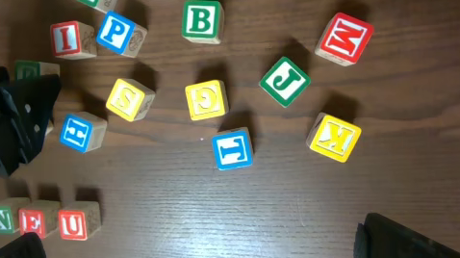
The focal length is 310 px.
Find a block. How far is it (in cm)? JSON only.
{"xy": [132, 96], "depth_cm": 28.0}
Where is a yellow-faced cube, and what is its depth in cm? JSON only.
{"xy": [335, 135], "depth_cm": 24.5}
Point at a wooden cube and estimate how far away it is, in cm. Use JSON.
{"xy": [74, 46], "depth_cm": 28.8}
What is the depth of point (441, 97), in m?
0.250
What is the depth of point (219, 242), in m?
0.312
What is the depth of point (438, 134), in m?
0.254
